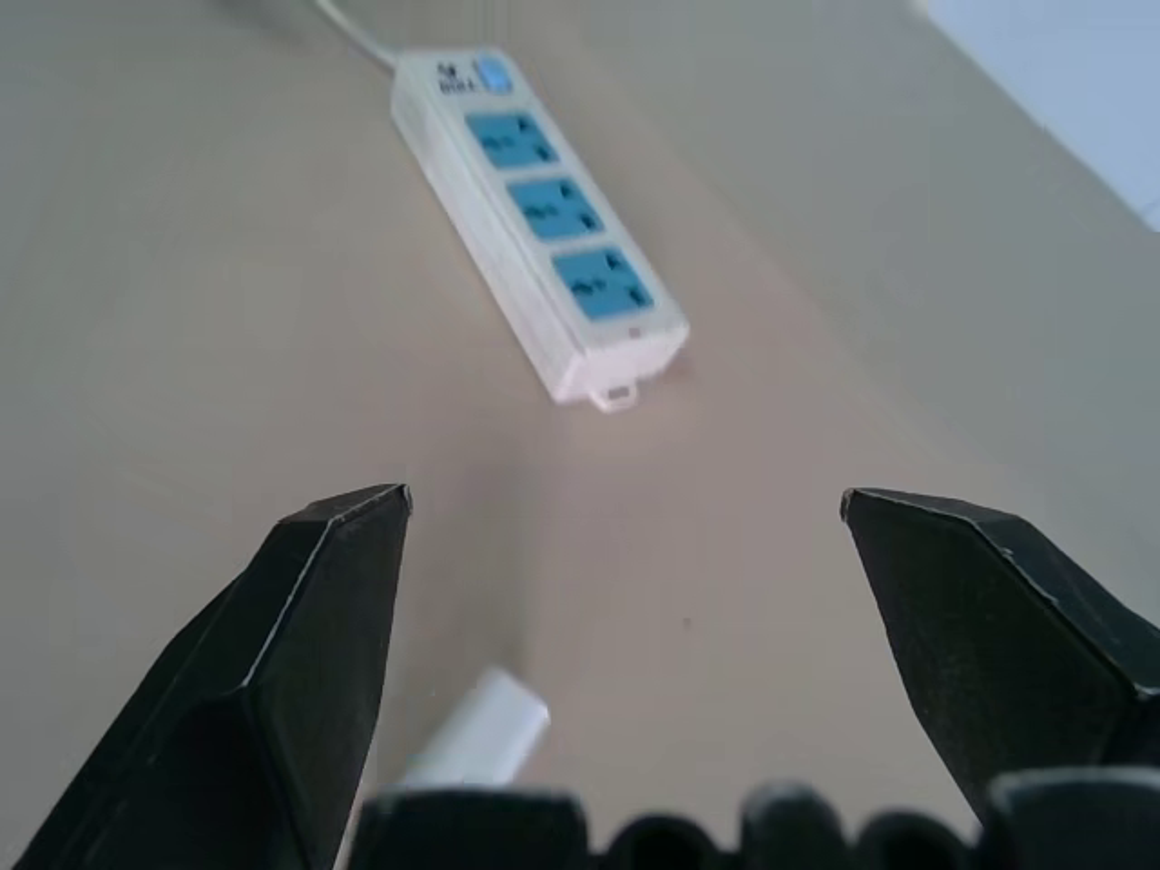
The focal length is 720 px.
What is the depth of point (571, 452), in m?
0.279
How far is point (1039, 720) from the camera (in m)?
0.065
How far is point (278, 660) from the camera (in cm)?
6.1
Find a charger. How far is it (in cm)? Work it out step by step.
Position in the image: (475, 727)
Edges: (442, 723), (511, 779)
Size in the image = √((511 - 442)² + (779 - 723)²) = 89 px
True size ≈ 2.6 cm
Depth = focal length · true size / size in the image = 720 · 2.6 / 89 = 21.0 cm
